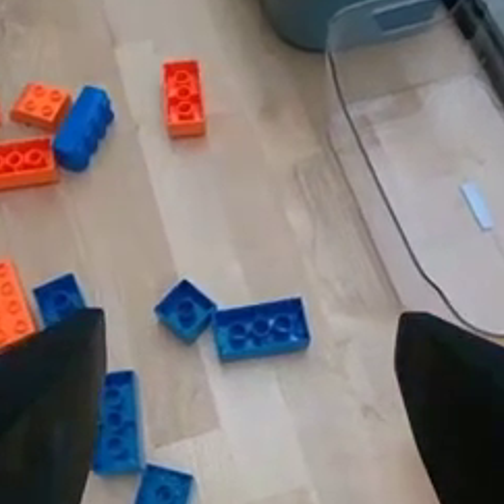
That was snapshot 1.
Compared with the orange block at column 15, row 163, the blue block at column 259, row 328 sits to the right in the photo.
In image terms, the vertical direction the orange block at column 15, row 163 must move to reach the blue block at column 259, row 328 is down.
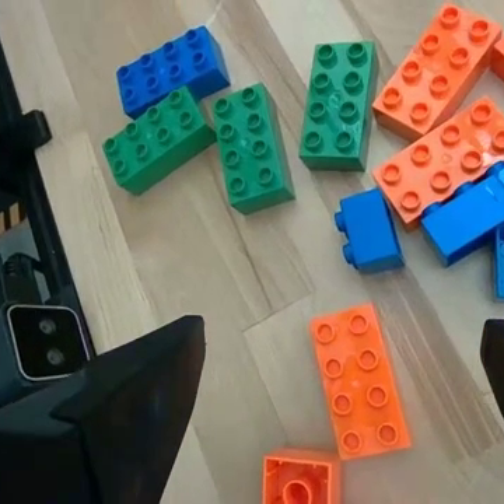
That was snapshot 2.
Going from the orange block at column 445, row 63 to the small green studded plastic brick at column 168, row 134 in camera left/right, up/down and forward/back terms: 143 millimeters left, 25 millimeters down and 35 millimeters forward.
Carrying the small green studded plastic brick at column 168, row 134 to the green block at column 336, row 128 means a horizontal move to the right in the frame.
